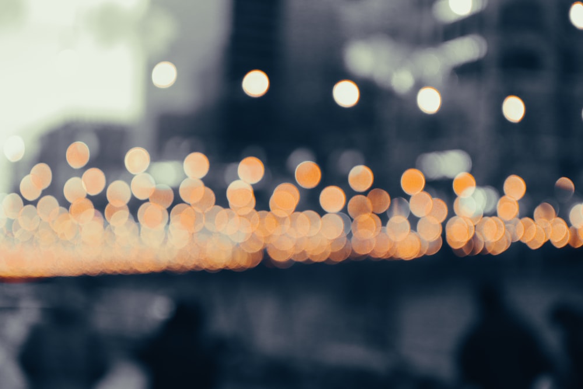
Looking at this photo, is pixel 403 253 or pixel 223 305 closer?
pixel 223 305

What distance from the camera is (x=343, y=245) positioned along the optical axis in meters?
67.0

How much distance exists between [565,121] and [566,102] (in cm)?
214

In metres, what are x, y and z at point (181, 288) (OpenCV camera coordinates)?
(-3.87, 3.31, 27.25)

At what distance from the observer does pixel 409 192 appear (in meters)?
56.3

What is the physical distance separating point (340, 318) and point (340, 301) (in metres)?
1.06

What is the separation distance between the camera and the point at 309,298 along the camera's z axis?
28.1 meters

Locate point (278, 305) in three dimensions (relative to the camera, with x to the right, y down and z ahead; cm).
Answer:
(-43, 360, 2523)

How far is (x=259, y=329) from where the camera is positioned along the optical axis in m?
23.5

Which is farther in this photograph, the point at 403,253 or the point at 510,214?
the point at 510,214

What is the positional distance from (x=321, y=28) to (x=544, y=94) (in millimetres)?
35555

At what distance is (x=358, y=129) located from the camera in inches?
1516

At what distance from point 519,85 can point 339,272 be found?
5319 cm

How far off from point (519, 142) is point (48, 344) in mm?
71851

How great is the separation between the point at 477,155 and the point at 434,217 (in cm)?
756

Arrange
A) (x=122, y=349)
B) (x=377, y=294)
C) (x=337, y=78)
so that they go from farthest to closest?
(x=337, y=78), (x=377, y=294), (x=122, y=349)

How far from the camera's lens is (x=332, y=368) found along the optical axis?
13180 mm

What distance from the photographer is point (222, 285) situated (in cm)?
2745

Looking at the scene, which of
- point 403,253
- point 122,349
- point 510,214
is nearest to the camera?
point 122,349

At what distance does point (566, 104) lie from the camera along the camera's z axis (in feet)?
259

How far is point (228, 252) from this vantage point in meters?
61.9

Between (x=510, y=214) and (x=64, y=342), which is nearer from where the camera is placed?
(x=64, y=342)

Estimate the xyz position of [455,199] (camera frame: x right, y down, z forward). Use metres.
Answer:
(16.48, 0.47, 78.06)
